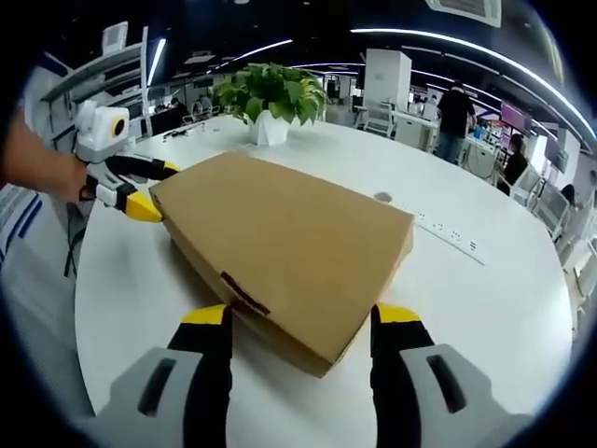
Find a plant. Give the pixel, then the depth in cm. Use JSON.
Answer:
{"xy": [270, 93], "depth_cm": 49.0}

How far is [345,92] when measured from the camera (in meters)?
4.96

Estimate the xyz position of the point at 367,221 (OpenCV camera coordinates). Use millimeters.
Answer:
(54, 1, 150)

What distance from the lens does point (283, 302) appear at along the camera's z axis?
3.75 inches

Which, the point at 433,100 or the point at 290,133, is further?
the point at 433,100

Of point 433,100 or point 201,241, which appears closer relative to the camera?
point 201,241

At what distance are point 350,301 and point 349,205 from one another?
0.09m

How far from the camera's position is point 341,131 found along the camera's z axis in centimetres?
89.0

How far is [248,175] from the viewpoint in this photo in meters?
0.22

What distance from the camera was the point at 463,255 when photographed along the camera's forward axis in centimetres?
24.2

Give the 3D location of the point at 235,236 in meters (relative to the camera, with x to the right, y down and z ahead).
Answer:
(-0.047, 0.012, 0.139)

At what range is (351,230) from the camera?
142 mm

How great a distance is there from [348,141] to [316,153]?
0.23 meters

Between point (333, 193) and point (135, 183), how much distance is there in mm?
608

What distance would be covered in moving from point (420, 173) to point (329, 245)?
540 mm

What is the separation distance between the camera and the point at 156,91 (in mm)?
4172

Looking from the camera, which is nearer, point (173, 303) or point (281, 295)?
point (281, 295)

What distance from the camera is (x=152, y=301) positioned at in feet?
0.59
